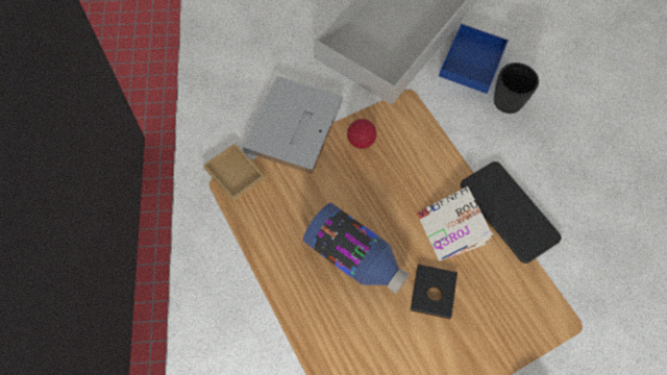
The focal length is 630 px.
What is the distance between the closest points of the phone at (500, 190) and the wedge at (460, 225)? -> 0.006 metres
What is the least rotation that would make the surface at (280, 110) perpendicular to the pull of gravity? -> 0 degrees
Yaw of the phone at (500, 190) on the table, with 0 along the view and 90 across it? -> 35 degrees
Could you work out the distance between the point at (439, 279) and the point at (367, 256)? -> 0.111 metres
